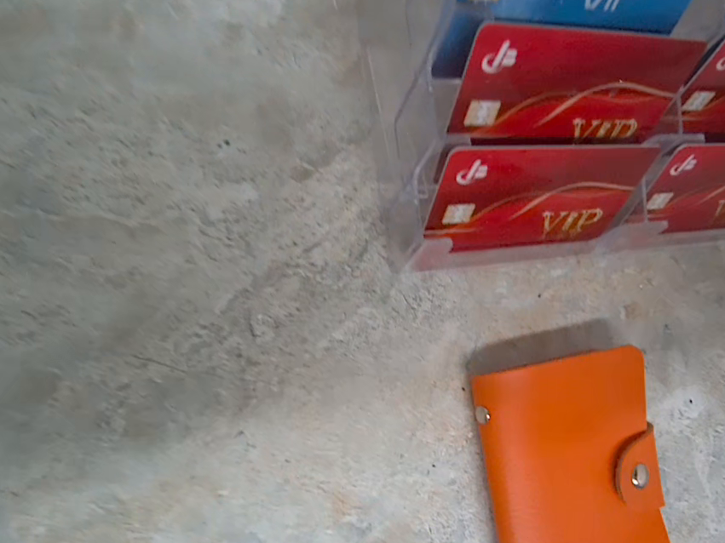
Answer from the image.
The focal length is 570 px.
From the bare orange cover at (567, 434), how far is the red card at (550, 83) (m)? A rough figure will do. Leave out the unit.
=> 0.12
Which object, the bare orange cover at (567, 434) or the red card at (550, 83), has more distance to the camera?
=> bare orange cover
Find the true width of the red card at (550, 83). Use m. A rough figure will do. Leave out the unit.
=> 0.04
